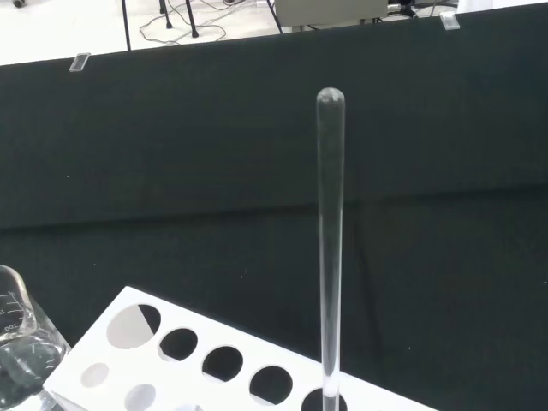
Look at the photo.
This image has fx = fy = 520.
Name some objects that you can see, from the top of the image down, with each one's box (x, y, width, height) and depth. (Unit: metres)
clear plastic clip: [439, 12, 21, 18]; 0.690 m
clear plastic clip: [69, 53, 22, 19]; 0.731 m
glass test tube: [317, 88, 28, 323]; 0.147 m
glass beaker: [0, 265, 69, 146]; 0.314 m
white test tube rack: [45, 287, 387, 124]; 0.276 m

